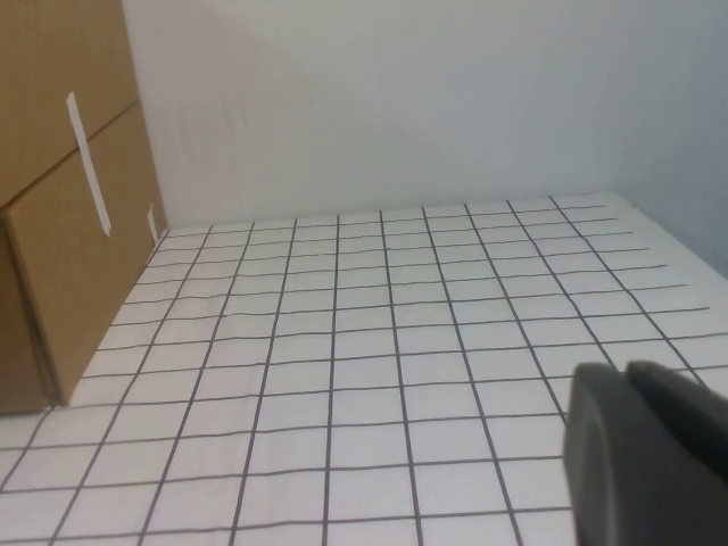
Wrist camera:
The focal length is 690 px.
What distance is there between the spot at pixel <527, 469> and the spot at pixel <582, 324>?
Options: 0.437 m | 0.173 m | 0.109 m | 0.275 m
0.173 m
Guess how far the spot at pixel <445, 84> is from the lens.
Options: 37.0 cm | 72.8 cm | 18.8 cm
72.8 cm
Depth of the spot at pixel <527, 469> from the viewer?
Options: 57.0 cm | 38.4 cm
38.4 cm
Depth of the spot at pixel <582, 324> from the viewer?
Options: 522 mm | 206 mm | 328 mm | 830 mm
522 mm
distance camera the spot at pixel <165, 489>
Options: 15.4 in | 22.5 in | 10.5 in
15.4 in
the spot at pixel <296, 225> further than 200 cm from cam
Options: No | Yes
No
